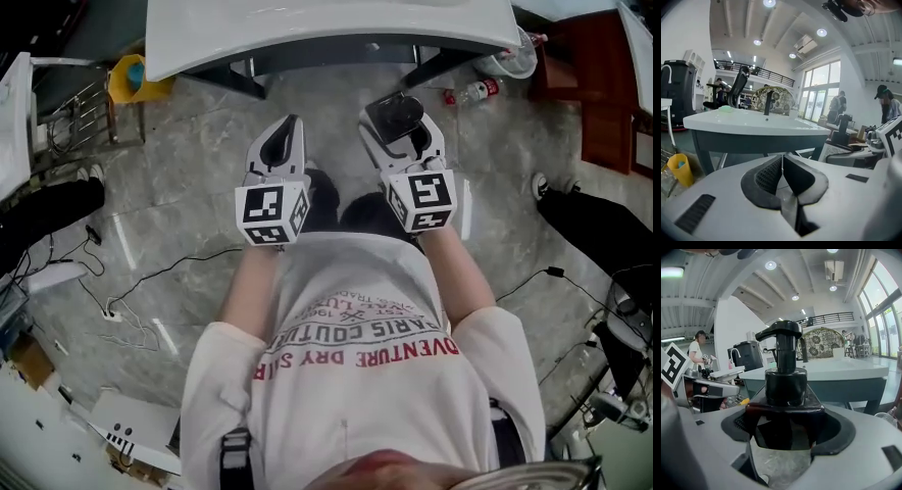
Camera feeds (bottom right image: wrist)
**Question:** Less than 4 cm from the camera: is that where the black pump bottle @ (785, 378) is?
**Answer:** No

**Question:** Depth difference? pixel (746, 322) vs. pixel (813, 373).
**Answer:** 250 cm

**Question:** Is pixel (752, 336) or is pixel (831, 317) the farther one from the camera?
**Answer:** Pixel (831, 317)

